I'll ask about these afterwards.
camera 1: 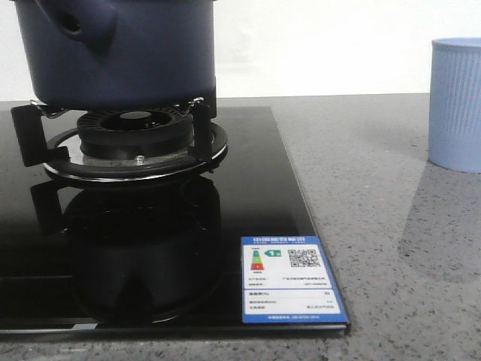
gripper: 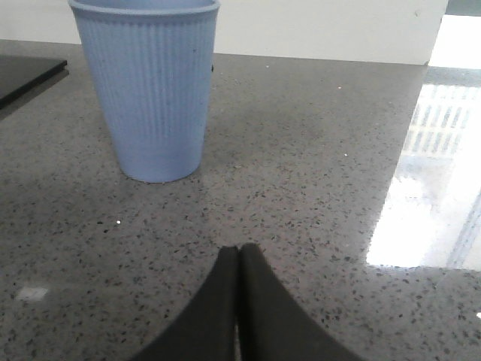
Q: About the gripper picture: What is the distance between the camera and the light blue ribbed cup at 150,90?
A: ~203 mm
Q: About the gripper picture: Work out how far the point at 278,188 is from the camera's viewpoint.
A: ~248 mm
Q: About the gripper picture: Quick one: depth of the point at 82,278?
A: ~175 mm
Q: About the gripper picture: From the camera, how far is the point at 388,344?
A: ~154 mm
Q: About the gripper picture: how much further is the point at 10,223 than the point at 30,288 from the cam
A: ~36 mm
